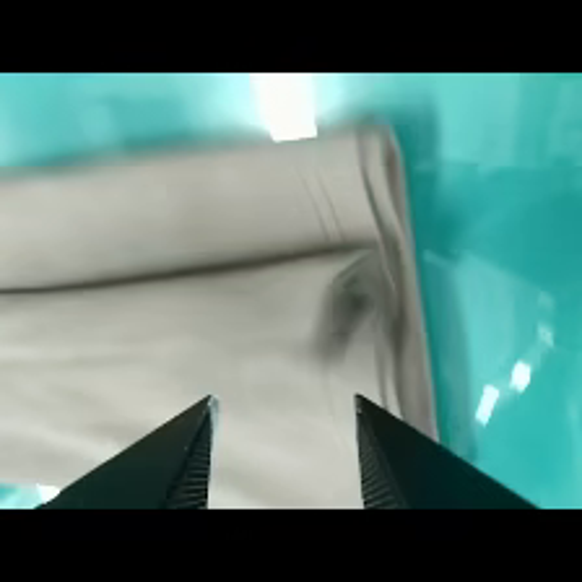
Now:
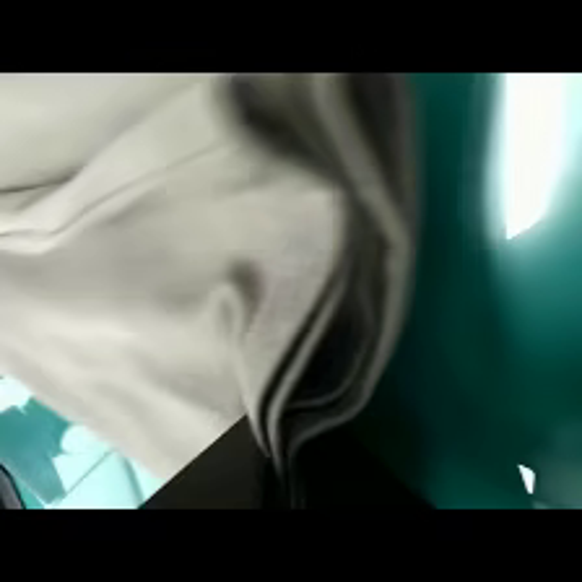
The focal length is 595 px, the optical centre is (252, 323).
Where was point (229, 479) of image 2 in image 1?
on the gripper
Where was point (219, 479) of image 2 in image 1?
on the gripper
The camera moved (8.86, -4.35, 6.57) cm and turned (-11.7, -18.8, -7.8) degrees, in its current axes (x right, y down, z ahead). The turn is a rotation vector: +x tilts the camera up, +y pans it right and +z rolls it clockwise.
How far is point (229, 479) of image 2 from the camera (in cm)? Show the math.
Match in image 1: it moves with the camera, so can't triangulate
Depth by eye ~ 11.4 cm
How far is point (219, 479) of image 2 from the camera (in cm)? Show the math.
Match in image 1: it moves with the camera, so can't triangulate
Depth by eye ~ 11.4 cm
